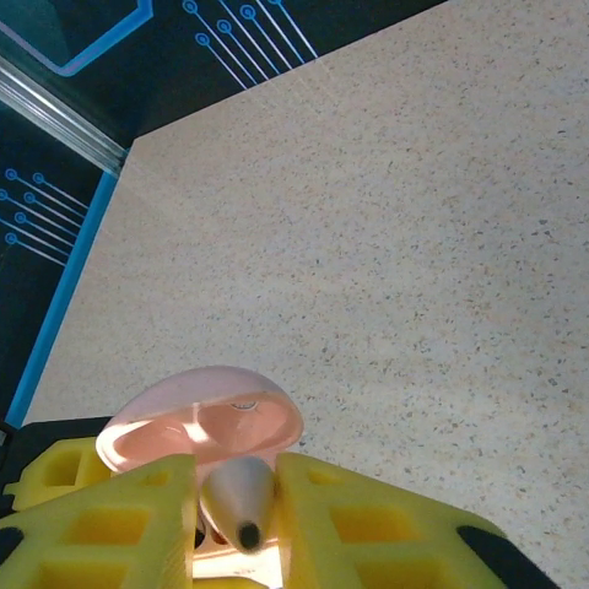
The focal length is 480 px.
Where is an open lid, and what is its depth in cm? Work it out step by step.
Pixel: (203, 423)
Edges: (96, 446), (295, 405)
Size in the image = √((295 − 96)² + (446 − 405)²) = 203 px
Physical size ≈ 4.6 cm
Depth = focal length × physical size / size in the image = 480 × 4.6 / 203 = 10.9 cm
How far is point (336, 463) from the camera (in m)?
0.333
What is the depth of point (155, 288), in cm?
57.7
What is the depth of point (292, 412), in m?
0.105
